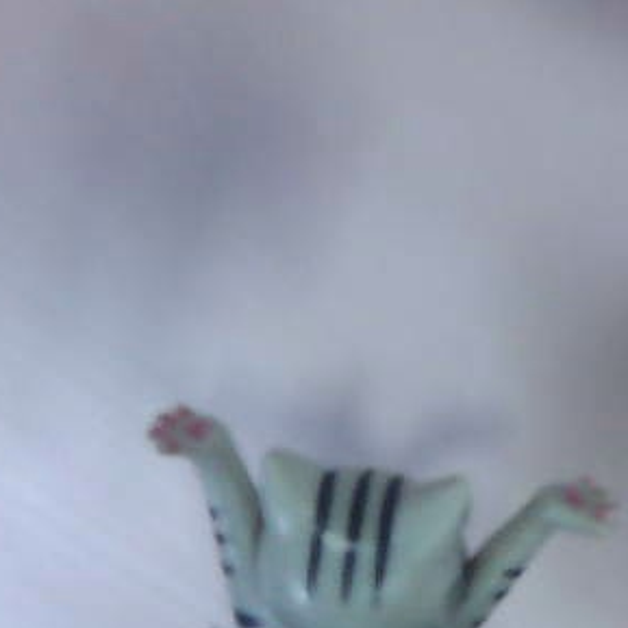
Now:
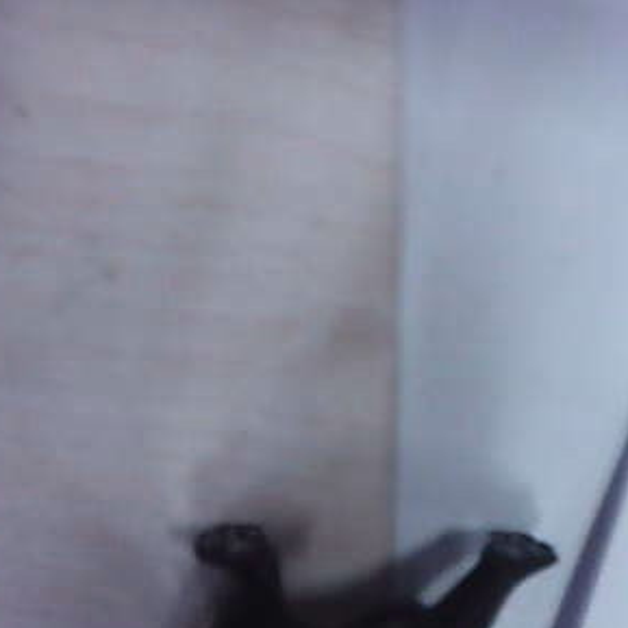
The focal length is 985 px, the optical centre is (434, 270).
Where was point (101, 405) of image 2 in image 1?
out of view
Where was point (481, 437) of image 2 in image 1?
out of view
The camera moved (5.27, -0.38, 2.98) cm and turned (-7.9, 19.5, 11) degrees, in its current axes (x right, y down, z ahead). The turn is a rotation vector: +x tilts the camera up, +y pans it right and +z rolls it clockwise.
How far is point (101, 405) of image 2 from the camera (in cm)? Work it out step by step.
In image 1: out of view, so can't triangulate
Depth ≈ 10.0 cm
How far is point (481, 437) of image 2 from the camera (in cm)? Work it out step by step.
In image 1: out of view, so can't triangulate
Depth ≈ 10.7 cm
